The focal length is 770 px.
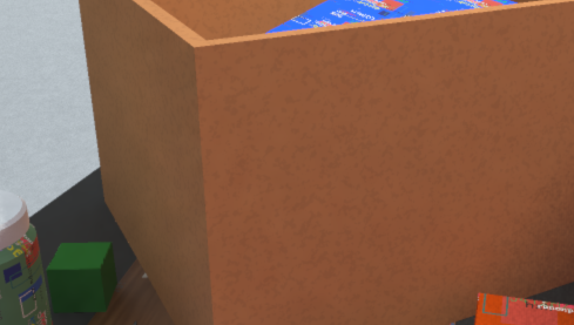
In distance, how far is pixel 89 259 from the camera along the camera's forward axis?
0.556 m

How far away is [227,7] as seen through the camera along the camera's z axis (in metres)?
0.689

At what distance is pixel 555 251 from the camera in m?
0.554

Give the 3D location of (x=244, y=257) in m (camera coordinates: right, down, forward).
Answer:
(-0.024, 0.054, 0.439)

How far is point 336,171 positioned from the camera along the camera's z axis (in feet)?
1.455

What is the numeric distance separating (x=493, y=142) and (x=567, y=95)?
64 mm

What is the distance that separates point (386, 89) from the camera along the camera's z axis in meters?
0.437

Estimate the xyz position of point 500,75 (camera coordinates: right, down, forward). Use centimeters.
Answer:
(13.2, -5.4, 46.9)

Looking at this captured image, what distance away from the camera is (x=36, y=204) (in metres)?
2.725

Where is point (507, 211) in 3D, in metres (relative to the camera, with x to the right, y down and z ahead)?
(0.151, 0.034, 0.517)

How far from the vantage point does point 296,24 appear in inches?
23.42

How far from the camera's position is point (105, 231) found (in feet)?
2.194

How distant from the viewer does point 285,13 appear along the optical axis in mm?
715
